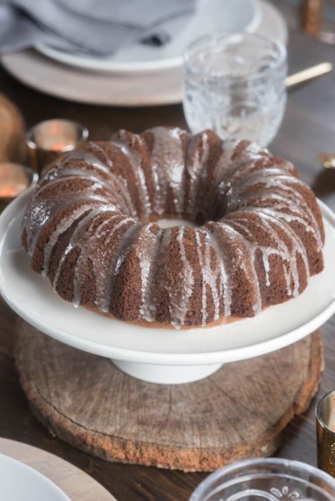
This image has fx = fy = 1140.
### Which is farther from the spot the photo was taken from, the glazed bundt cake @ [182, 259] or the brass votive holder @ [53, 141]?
brass votive holder

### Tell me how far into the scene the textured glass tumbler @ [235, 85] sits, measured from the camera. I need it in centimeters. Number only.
110.8

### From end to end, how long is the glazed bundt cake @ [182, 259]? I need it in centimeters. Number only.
22.2

